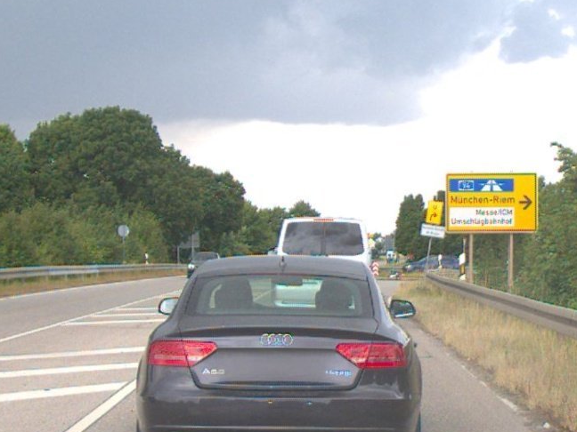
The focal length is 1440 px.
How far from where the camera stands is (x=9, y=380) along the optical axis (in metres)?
15.7

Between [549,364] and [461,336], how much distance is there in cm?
626

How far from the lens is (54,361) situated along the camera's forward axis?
18.3 metres

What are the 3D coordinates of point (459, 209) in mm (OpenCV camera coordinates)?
(4474, -174, 37511)

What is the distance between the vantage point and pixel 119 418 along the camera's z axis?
488 inches

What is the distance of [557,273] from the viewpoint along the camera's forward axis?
1130 inches

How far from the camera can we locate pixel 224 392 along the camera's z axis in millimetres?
8311

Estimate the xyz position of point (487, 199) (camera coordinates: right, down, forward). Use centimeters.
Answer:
(521, -42, 3745)

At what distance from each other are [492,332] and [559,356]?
4.75m

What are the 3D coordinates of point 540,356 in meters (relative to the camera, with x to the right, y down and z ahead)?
(2.90, 1.53, 16.42)

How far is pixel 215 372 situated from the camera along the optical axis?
8379 millimetres

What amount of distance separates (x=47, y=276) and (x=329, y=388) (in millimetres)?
43095

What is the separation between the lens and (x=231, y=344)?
829 cm

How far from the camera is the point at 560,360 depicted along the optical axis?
606 inches

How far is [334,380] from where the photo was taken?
8304mm

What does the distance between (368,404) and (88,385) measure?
7.58 m
